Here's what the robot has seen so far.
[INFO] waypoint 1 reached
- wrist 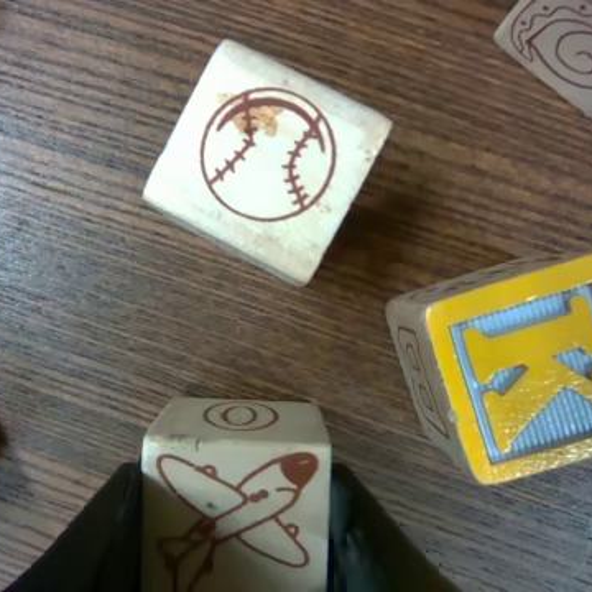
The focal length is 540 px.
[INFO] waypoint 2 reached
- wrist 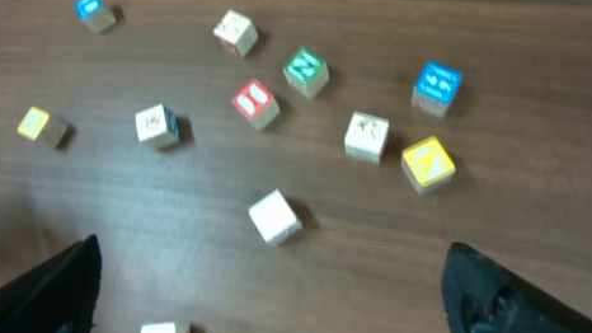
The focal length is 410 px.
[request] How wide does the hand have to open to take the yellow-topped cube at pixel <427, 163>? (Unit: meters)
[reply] 0.035 meters
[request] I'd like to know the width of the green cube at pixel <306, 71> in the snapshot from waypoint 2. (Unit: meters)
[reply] 0.040 meters
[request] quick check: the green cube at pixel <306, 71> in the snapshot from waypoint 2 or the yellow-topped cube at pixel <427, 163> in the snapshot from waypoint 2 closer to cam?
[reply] the yellow-topped cube
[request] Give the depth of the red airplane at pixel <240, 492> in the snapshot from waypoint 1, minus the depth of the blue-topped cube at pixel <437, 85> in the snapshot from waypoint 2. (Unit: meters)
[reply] -0.260 meters
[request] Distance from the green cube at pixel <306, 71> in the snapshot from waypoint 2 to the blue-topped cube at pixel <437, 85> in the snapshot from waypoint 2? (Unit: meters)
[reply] 0.113 meters
